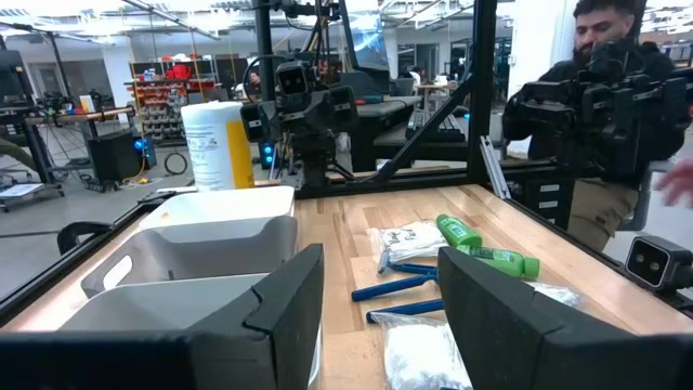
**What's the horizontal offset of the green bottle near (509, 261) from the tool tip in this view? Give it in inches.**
Maybe 6.3 inches right.

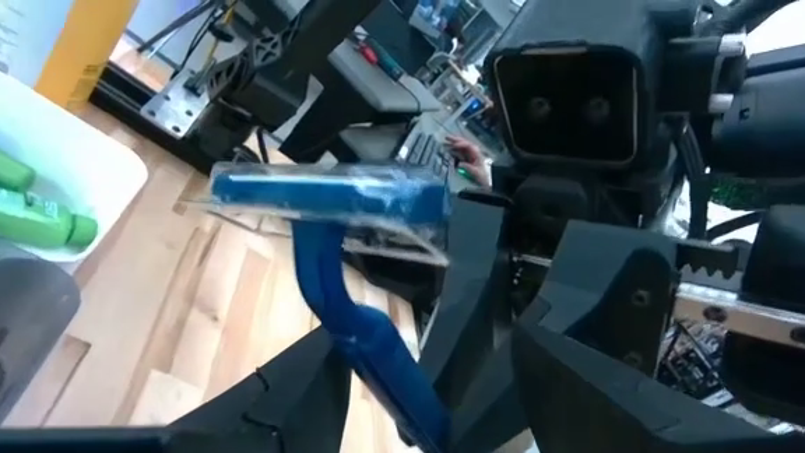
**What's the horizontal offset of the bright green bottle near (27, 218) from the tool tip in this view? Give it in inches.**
Maybe 10.5 inches left.

